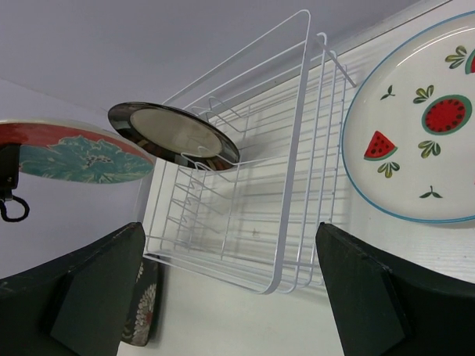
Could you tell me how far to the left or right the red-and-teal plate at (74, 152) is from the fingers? Estimate: 19.9 cm left.
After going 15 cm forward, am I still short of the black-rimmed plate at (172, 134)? Yes.
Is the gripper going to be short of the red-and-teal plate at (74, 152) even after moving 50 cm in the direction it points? No.
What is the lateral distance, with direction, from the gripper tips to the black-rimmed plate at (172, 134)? Roughly 9.6 cm left for the black-rimmed plate at (172, 134).
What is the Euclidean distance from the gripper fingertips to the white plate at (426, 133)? approx 26.0 cm
